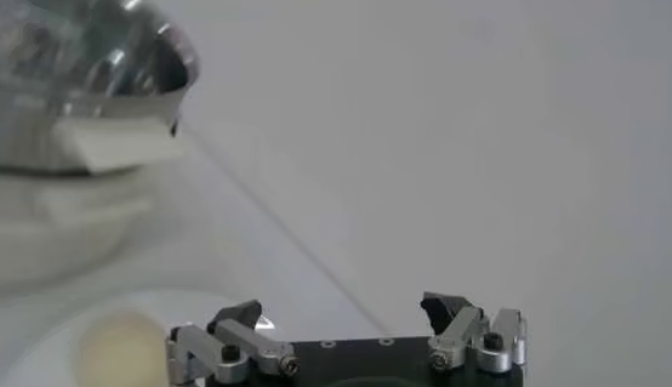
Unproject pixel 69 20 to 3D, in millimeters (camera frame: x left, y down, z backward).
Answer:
(289, -188, -429)

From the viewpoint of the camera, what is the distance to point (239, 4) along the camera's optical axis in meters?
0.614

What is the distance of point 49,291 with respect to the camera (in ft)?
1.223

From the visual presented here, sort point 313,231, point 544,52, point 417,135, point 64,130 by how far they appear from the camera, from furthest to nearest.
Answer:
point 313,231
point 417,135
point 544,52
point 64,130

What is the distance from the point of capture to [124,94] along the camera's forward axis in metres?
0.433

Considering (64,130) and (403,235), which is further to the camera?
(403,235)

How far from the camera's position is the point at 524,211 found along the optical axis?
0.476m

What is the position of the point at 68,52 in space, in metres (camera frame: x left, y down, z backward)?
(0.283, -0.149, -0.417)

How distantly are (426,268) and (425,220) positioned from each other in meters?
0.069

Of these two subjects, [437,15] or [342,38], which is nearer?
[437,15]

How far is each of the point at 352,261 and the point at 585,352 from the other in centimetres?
31.6

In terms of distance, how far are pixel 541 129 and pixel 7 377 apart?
549mm

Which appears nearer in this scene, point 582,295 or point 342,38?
point 582,295

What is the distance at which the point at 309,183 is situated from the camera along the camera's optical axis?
2.034 feet

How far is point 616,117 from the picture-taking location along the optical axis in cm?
41.9

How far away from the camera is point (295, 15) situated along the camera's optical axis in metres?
0.576

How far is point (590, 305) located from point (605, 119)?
0.682ft

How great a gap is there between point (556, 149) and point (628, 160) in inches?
2.64

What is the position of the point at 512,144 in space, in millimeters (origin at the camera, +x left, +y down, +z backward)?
(-203, -55, -470)

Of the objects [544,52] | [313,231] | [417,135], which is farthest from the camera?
[313,231]

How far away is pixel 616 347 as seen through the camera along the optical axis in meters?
0.454

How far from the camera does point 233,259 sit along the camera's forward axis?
0.563 metres

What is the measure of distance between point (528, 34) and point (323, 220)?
35.9 centimetres
